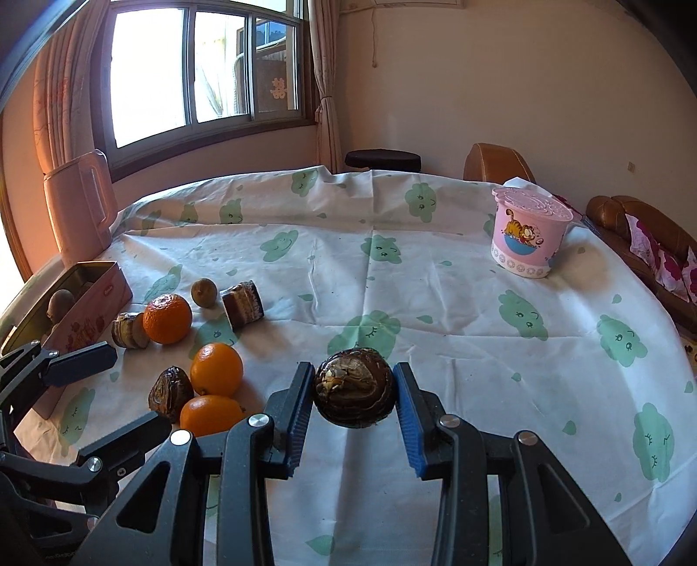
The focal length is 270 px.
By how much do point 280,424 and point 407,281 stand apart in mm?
202

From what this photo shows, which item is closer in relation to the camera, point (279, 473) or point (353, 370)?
point (279, 473)

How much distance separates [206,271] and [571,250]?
17.78 inches

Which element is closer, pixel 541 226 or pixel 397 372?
pixel 397 372

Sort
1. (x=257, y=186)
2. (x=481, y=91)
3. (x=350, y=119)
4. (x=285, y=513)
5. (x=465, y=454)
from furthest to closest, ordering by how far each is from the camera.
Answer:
(x=350, y=119) → (x=481, y=91) → (x=257, y=186) → (x=285, y=513) → (x=465, y=454)

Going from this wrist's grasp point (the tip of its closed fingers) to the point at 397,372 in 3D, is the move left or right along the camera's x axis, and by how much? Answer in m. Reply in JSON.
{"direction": "right", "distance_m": 0.019}

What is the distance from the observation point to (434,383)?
16.5 centimetres

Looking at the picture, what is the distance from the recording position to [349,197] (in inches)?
13.87

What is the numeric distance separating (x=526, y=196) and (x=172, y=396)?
0.393 meters

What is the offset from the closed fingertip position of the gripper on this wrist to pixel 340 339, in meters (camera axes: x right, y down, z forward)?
(-0.009, -0.007, 0.068)

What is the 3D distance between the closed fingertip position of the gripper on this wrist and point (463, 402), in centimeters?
8.0

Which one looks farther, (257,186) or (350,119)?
(350,119)

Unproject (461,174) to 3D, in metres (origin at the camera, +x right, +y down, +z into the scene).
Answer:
(0.975, -1.114, 2.043)

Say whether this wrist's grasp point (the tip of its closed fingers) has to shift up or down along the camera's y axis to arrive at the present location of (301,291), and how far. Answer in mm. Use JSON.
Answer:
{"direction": "up", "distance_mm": 45}

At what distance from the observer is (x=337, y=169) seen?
2.198 m

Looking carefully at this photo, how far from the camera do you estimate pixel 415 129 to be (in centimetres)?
197.5

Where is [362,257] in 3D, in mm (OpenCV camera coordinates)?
(12, -45, 287)

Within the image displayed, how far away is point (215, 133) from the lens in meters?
1.188

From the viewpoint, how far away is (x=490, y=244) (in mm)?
322

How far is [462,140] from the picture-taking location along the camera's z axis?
6.108 ft

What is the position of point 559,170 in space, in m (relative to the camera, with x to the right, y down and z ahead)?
(1.791, -1.116, 1.575)

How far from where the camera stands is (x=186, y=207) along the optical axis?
1.251ft

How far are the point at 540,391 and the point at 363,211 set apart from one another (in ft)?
0.981

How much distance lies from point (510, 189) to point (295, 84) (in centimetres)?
226.7

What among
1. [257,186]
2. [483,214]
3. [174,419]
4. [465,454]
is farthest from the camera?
[257,186]

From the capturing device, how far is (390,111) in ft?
6.387

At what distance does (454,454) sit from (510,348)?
6.18 inches
